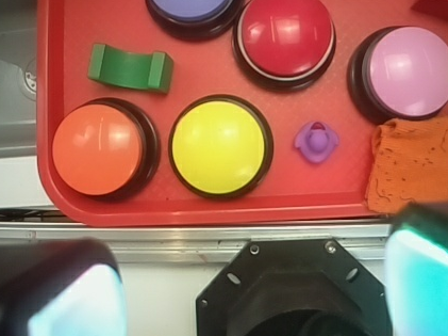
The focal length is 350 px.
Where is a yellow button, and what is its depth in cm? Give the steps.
Position in the image: (219, 143)
Edges: (169, 147), (271, 147)
Size in pixels = 271 − 169 = 102 px
Real size ≈ 7.9 cm
Distance = focal length × real size ÷ size in pixels = 350 × 7.9 ÷ 102 = 27.1 cm
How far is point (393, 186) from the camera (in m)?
0.278
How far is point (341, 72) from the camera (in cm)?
30.5
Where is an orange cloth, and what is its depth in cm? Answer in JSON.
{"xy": [433, 163], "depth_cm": 27.4}
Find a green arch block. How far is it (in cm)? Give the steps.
Position in the image: (130, 67)
Edges: (90, 63), (172, 74)
Size in pixels = √((172 − 90)² + (74 − 63)²) = 83 px
Real size ≈ 6.3 cm
Distance = focal length × real size ÷ size in pixels = 350 × 6.3 ÷ 83 = 26.6 cm
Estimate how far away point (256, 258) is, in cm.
27.1
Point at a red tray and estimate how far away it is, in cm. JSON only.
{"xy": [72, 1], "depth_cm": 30.3}
